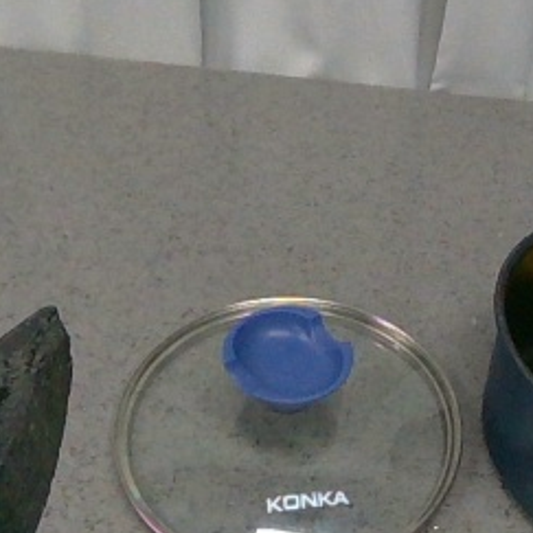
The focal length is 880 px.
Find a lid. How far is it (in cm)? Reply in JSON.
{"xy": [288, 435], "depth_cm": 42.5}
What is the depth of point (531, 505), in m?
0.384
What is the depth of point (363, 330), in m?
0.490
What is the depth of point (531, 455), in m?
0.369
